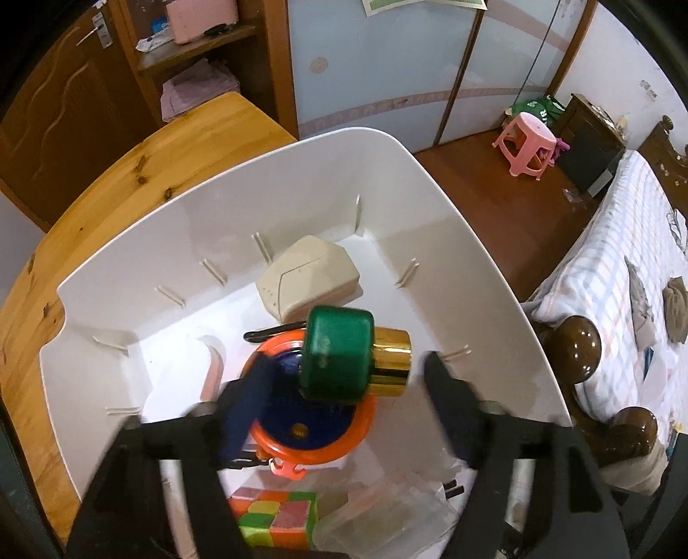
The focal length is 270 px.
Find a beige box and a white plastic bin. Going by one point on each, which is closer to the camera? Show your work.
Beige box: at (308, 280), depth ~ 15.6 cm
White plastic bin: at (430, 207), depth ~ 11.7 cm
Compare the depths: 11.7 < 15.6
Closer to the camera: white plastic bin
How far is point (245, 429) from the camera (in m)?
0.08
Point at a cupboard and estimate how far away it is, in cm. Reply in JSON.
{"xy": [387, 64], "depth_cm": 59.7}
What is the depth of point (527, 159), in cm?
102.9
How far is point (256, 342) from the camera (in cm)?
16.0
